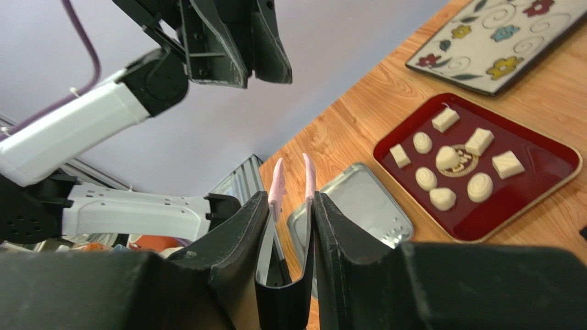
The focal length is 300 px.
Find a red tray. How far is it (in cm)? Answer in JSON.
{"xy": [551, 159], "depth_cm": 35.0}
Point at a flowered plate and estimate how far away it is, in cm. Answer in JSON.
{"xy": [498, 33], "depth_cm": 50.0}
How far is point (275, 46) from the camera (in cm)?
23.6
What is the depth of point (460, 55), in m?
0.528
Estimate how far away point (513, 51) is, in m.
0.460
